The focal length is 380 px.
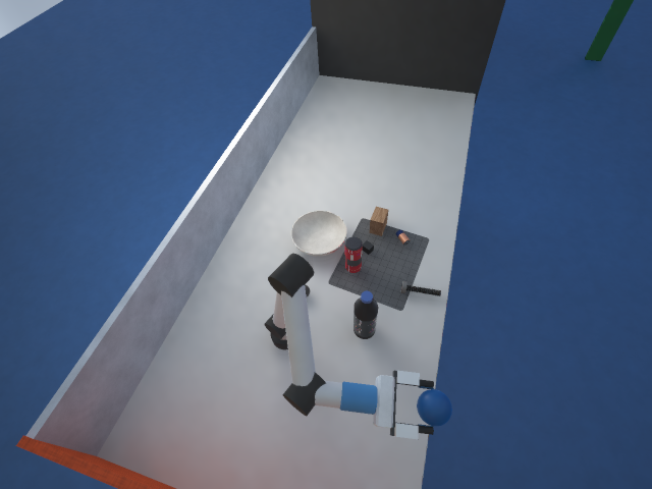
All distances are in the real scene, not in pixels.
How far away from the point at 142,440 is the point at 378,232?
92.0 cm

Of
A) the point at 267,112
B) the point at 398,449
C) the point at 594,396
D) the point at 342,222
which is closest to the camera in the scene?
the point at 398,449

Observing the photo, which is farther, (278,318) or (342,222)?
(342,222)

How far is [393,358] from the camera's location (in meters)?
1.066

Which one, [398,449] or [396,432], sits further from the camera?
[398,449]

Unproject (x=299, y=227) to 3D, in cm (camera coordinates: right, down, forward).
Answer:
(-9.5, -5.9, 133.0)

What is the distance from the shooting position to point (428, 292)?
45.64 inches

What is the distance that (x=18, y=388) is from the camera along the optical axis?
69.04 inches

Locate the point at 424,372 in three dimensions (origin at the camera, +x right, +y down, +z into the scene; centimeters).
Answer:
(27.0, 35.1, 103.8)

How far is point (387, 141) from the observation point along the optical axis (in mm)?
1632

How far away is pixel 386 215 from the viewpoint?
4.246ft

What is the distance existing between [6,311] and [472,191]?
2.715 meters

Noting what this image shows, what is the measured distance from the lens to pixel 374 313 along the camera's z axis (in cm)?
99.3

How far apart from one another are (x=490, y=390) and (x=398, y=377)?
112.3 centimetres

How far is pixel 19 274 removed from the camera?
2.144 meters

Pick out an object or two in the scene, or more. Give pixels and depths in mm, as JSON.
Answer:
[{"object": "bowl", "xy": [319, 232], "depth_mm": 1344}, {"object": "bolt", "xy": [419, 289], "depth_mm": 1162}, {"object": "bottle", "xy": [365, 316], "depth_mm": 989}, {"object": "ball", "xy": [434, 408], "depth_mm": 711}]

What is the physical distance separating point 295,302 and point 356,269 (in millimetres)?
523

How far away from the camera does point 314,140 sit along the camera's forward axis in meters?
1.662
